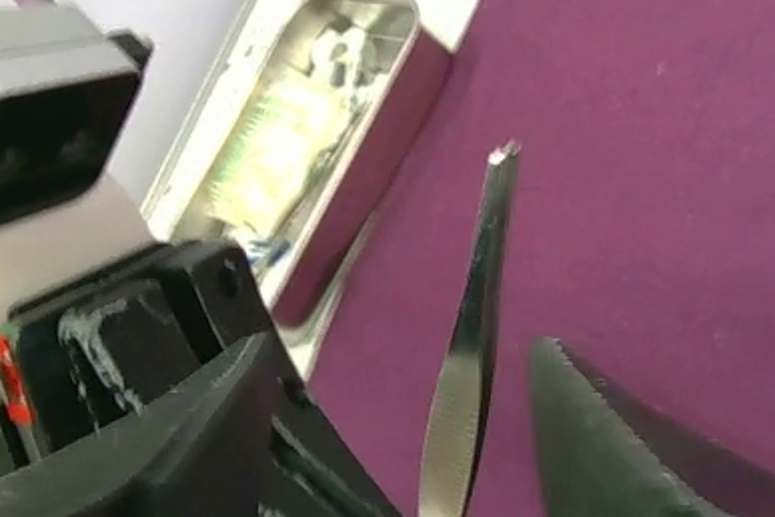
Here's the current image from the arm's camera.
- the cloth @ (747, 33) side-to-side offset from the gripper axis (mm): right: 163
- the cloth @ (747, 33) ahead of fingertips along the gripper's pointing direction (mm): 239
